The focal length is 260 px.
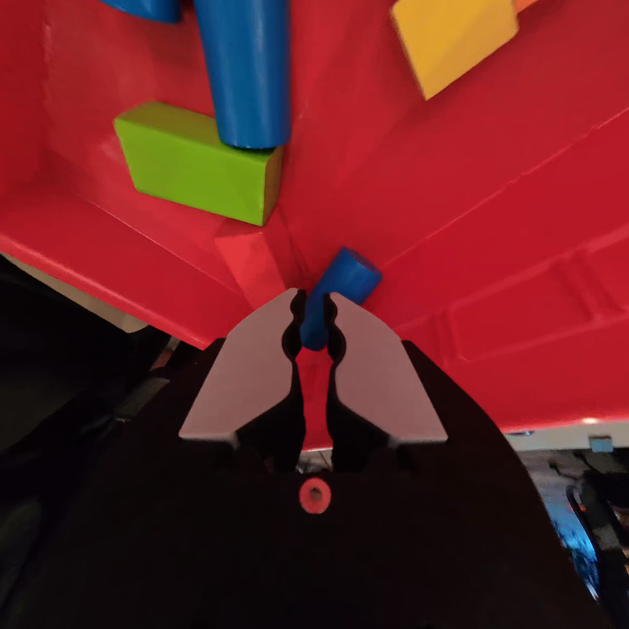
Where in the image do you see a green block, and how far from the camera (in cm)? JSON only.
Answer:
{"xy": [194, 166], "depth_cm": 11.1}

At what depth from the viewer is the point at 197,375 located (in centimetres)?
7.8

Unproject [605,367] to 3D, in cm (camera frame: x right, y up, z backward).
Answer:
(8.0, -1.5, -7.3)

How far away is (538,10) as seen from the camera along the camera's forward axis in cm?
8.3

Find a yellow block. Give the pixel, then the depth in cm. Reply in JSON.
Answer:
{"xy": [456, 44], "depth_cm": 7.6}

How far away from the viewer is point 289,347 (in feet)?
0.314

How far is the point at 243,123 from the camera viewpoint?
0.096 meters

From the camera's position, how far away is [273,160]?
0.113 m

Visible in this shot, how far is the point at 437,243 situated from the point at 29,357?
0.330m

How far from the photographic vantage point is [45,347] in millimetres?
237

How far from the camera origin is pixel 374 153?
122 millimetres

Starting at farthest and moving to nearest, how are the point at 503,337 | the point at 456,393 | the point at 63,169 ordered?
1. the point at 63,169
2. the point at 503,337
3. the point at 456,393

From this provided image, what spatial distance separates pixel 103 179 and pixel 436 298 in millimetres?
199

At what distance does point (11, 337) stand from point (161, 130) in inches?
9.51

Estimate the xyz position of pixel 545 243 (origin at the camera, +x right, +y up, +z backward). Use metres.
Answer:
(0.085, 0.026, -0.097)

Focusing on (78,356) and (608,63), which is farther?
(78,356)

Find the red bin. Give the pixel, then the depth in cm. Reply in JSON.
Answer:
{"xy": [476, 204], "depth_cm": 13.0}

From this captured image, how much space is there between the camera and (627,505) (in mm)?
1194

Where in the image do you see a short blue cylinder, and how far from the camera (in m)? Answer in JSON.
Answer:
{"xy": [350, 276], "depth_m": 0.145}

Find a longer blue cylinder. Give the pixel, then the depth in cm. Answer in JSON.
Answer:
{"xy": [245, 68], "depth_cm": 8.5}

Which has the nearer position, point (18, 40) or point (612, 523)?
point (18, 40)

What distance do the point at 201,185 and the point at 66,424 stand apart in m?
0.346
